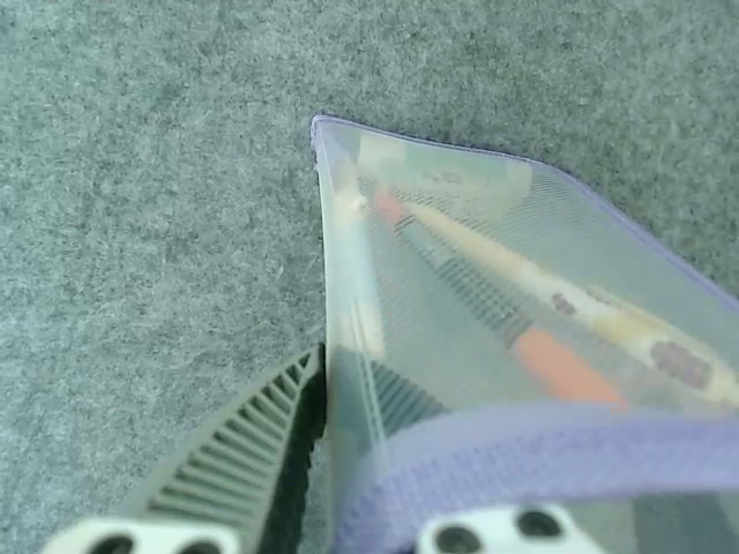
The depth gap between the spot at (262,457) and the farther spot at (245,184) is 133 mm.
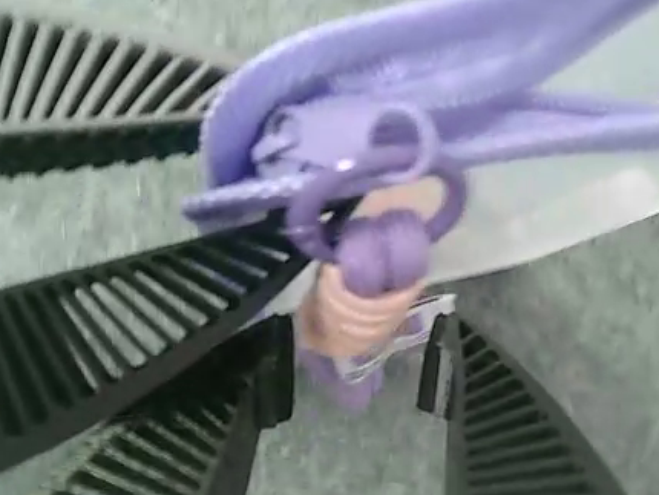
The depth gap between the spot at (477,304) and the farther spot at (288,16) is 50 mm.
